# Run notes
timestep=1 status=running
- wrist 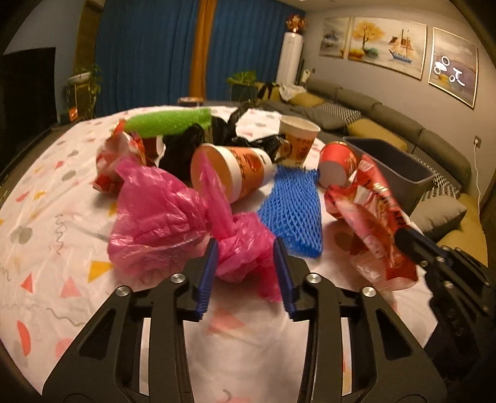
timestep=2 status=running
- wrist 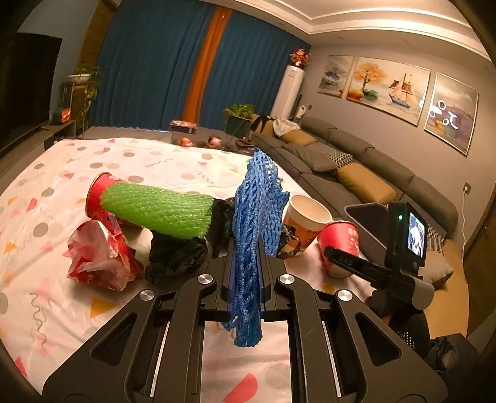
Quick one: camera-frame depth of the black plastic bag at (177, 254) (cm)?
14.0 cm

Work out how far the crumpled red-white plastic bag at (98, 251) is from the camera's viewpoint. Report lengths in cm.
11.9 cm

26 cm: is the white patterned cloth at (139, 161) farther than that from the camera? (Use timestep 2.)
Yes

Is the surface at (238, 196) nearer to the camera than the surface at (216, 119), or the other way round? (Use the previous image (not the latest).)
The surface at (238, 196)

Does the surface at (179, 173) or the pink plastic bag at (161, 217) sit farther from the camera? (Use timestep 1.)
The surface at (179, 173)

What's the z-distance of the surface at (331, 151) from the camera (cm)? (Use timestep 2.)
205.7 cm

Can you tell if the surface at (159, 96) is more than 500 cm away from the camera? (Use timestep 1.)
No

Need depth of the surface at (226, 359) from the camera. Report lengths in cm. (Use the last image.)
12.9 cm

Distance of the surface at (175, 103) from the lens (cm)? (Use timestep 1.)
277.1 cm

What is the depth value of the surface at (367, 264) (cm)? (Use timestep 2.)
16.8 cm

